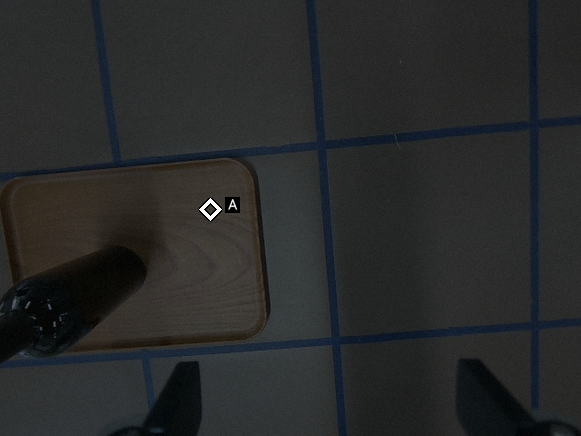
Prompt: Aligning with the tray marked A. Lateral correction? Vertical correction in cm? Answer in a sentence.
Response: The end effector points straight at the tray marked A after shifting 11.2cm left and 3.3cm up.

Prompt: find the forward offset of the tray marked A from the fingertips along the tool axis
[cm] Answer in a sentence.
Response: The fingertips would draw level with the tray marked A after a forward move of 34.7cm.

